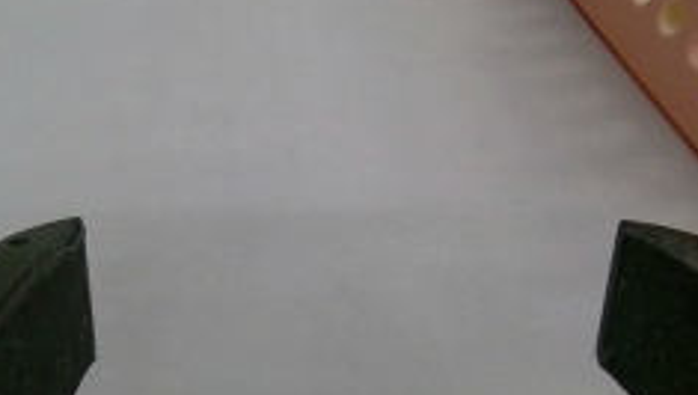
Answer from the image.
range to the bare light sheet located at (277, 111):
7.0 inches
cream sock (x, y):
No cream sock in view
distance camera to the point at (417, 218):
6.3 inches
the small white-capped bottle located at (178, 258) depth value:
Not in view
